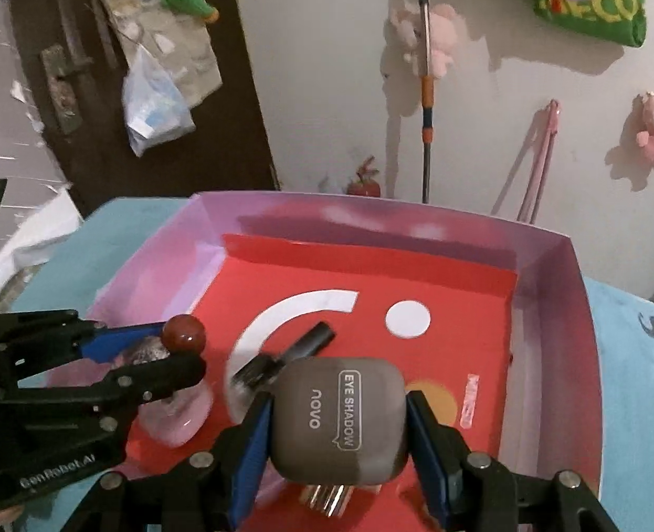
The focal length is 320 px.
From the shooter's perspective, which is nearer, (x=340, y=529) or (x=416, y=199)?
(x=340, y=529)

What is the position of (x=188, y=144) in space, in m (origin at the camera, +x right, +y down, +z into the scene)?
(-0.456, -0.419, 0.952)

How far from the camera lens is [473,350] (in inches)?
7.81

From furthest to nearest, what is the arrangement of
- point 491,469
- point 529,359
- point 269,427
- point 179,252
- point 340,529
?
point 179,252 > point 529,359 > point 340,529 > point 269,427 > point 491,469

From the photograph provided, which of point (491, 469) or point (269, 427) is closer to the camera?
point (491, 469)

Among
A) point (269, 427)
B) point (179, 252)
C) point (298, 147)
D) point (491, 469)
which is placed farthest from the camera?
point (298, 147)

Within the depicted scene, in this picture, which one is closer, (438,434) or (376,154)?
(438,434)

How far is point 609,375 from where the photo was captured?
0.532 feet

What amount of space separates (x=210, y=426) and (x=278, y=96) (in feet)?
4.115

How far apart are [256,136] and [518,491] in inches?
54.75

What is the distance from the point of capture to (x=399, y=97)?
966 millimetres

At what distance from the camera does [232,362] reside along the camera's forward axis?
0.732ft

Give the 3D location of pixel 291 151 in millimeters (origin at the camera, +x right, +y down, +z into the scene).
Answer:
(-155, -496, 1322)

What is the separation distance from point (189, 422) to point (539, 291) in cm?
26.6

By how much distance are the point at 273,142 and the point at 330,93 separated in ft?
1.215

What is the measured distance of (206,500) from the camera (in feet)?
0.194

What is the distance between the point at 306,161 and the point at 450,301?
1212 millimetres

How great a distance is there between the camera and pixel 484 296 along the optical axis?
22.4 cm

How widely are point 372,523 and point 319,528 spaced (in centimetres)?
3.0

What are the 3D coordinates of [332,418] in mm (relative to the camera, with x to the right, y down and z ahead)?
(2, 51, 100)

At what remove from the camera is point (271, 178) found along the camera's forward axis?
1.422 meters

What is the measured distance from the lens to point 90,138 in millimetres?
626

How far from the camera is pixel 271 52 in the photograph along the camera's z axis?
102.1 centimetres
